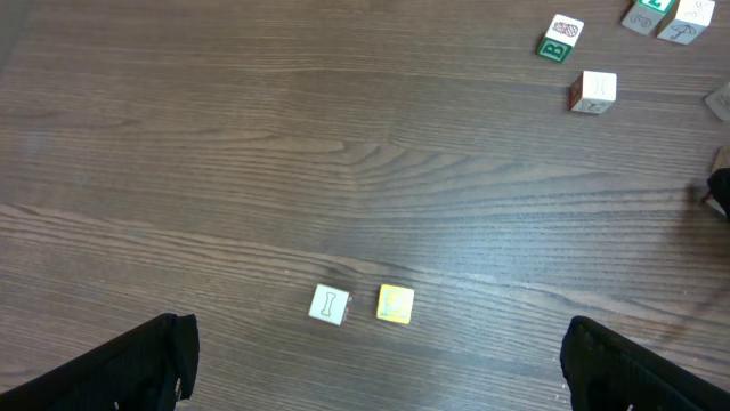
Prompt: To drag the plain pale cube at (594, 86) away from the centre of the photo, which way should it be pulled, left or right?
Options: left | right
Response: right

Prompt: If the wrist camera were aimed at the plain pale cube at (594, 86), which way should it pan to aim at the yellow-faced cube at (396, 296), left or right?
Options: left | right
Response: left

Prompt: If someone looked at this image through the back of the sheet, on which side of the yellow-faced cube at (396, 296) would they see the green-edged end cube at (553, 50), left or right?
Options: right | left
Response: left

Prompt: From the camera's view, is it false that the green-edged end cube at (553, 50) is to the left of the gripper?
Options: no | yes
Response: yes

